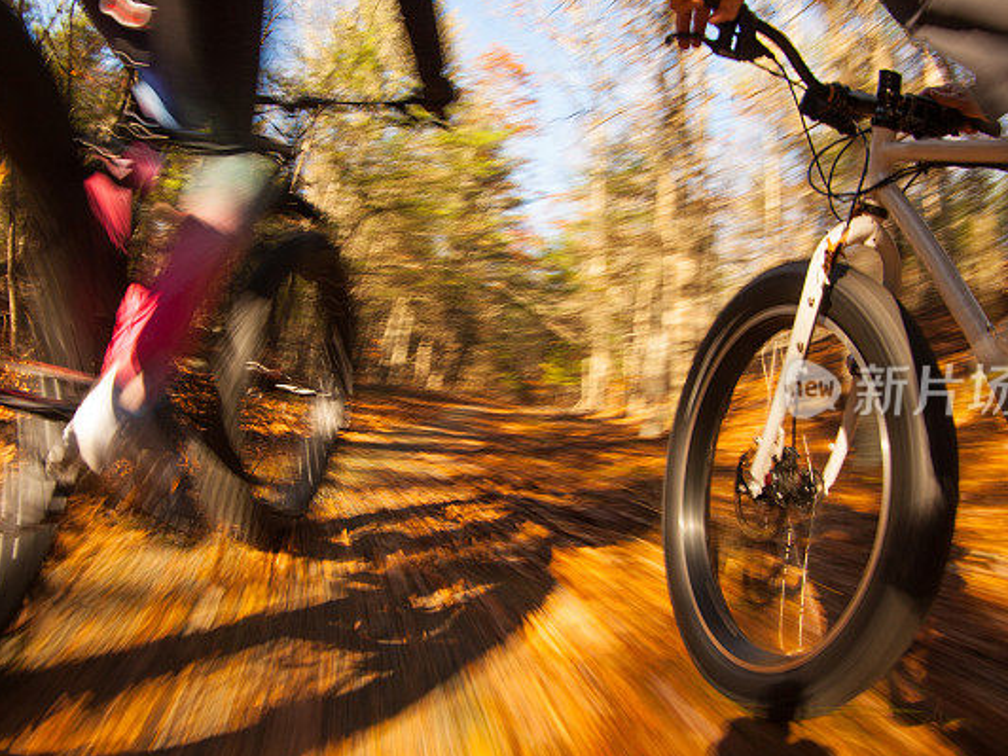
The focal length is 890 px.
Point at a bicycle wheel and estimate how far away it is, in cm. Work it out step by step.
Pixel: (808, 533)
Opposite edges: (785, 715), (838, 271)
Apparent size = √((838 − 785)² + (715 − 271)²) = 447 px
Physical size ≈ 72.0 cm
Depth = focal length × physical size / apparent size = 890 × 72.0 / 447 = 143.4 cm
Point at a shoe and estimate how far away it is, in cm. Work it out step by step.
Pixel: (129, 448)
Opposite edges: (72, 417), (194, 510)
Apparent size = √((194 − 72)² + (510 − 417)²) = 153 px
Physical size ≈ 21.3 cm
Depth = focal length × physical size / apparent size = 890 × 21.3 / 153 = 123.9 cm
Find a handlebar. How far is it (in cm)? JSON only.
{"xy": [819, 91], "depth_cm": 134.6}
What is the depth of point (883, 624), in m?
1.074
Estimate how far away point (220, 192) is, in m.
1.310
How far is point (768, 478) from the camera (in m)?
1.521
